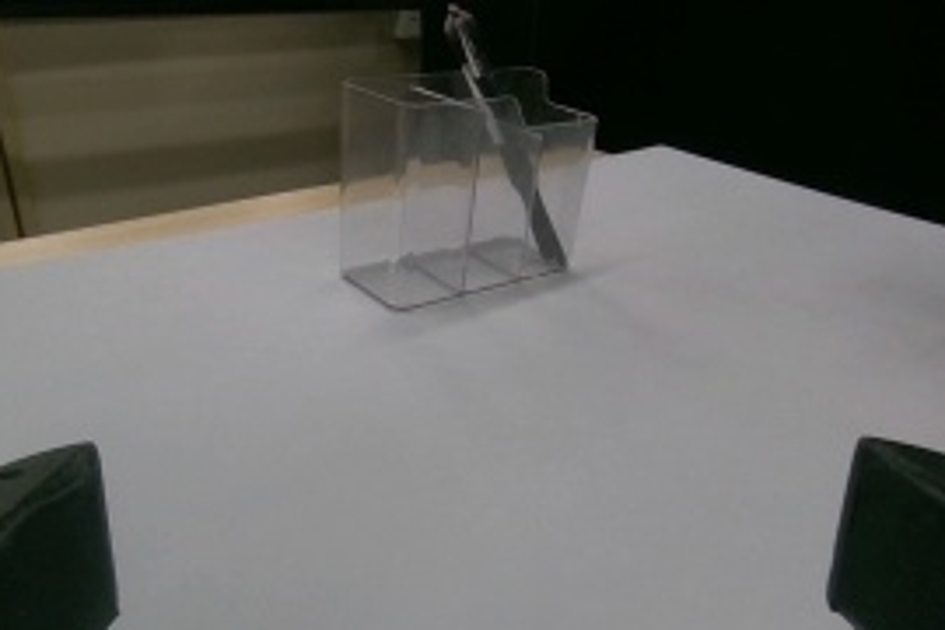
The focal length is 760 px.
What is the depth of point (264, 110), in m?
1.625
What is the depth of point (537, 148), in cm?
38.0
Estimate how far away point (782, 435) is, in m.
0.312
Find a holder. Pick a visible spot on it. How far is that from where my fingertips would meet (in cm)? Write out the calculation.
Where the fingertips would meet: pixel (461, 471), depth: about 11.4 cm
Holder: pixel (460, 183), depth: about 36.4 cm
Ahead = object depth - fingertip depth = 36.4 - 11.4 = 25.0 cm
Right of the fingertips: about 2.1 cm
Down from the fingertips: about -12.1 cm
Straight-line distance = sqrt(ahead^2 + right^2 + down^2) = sqrt(25.0^2 + 2.1^2 + (-12.1)^2) = 27.9 cm
